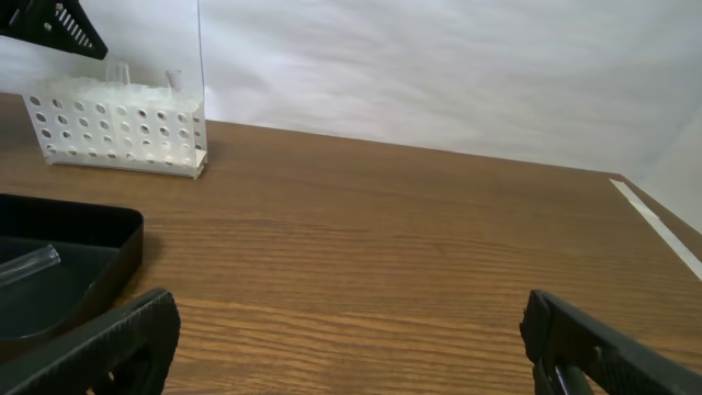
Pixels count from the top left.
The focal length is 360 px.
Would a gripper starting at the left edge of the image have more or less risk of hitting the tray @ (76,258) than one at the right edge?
more
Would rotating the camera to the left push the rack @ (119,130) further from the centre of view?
no
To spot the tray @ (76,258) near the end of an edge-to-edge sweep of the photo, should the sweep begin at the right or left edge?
right
